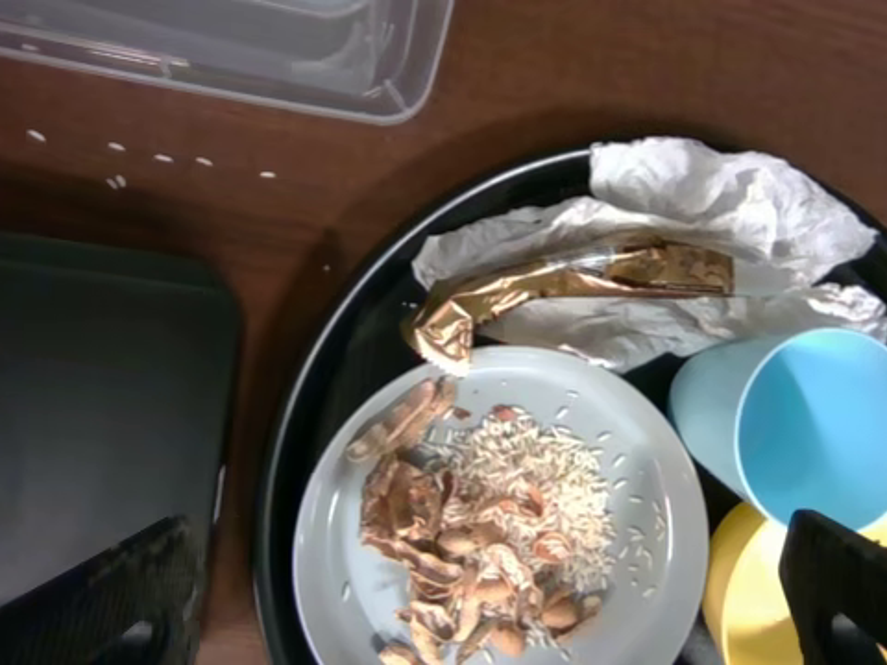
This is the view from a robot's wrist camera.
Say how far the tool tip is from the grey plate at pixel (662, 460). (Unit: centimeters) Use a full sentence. The straight-line distance between the gripper tips and the grey plate at pixel (662, 460) is 20.8 centimeters.
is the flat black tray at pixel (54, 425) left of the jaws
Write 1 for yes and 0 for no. 1
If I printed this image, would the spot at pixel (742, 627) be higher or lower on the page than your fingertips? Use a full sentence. The spot at pixel (742, 627) is lower in the image.
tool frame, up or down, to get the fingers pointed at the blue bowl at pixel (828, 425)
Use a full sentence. For pointing at the blue bowl at pixel (828, 425), the required vertical shift in the end effector's frame is down.
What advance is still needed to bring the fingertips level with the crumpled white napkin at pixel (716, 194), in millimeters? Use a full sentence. Measured along the approach axis, the fingertips are short of the crumpled white napkin at pixel (716, 194) by 206 millimeters.
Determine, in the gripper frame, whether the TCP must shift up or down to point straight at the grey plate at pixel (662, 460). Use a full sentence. In the tool frame, pointing straight at the grey plate at pixel (662, 460) requires the gripper to move down.
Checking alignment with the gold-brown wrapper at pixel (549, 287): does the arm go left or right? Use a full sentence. With respect to the fingers, the gold-brown wrapper at pixel (549, 287) is located on the right.
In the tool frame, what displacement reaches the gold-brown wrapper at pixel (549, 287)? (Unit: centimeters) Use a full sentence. Using the gripper's own axes, the move from the fingertips to the gold-brown wrapper at pixel (549, 287) is 2.5 centimeters to the right, 2.9 centimeters down and 18.5 centimeters forward.
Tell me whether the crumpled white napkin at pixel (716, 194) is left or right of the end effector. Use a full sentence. To grasp the crumpled white napkin at pixel (716, 194), the jaws have to slide right.
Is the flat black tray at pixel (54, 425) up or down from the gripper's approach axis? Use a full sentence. To aim directly at the flat black tray at pixel (54, 425), the end effector must shift, in its own frame, down.
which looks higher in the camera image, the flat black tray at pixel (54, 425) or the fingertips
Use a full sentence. The flat black tray at pixel (54, 425) is higher in the camera image.
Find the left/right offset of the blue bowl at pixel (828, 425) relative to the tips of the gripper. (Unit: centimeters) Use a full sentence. With respect to the gripper tips, the lateral displacement of the blue bowl at pixel (828, 425) is 14.5 centimeters to the right.
